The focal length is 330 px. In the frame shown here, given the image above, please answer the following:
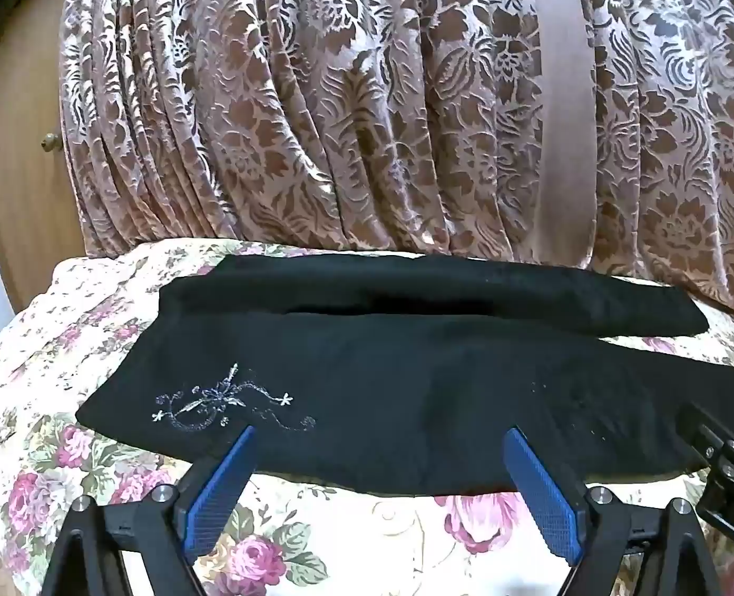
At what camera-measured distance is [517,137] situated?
0.46 metres

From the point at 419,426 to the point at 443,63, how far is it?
493mm

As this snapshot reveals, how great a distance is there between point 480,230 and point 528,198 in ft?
0.34

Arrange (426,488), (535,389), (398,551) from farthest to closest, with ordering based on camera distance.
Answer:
(535,389) → (426,488) → (398,551)

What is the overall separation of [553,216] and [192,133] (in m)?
0.63

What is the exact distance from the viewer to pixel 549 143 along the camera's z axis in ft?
1.27

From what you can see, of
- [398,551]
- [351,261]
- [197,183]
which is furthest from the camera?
[197,183]

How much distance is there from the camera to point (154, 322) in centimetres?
34.4

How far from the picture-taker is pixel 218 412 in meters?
0.23

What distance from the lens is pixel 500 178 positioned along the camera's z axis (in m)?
0.51

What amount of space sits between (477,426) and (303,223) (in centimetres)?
46.0

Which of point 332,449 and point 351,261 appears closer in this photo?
point 332,449

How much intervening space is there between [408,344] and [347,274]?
0.361ft

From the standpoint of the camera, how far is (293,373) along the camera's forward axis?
0.26 meters

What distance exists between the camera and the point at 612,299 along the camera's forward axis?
0.37 m

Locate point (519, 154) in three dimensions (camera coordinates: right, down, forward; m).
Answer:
(0.255, -0.254, 0.472)

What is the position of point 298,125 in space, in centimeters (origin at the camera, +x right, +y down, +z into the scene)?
(-11.0, -27.8, 45.7)

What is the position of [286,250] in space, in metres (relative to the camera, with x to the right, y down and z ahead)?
(-0.144, -0.086, 0.565)

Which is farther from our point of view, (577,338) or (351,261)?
(351,261)

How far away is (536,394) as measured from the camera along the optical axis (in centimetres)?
23.3

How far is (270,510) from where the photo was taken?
0.519 feet

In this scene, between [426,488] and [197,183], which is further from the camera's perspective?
[197,183]

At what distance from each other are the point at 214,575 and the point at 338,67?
1.869 feet
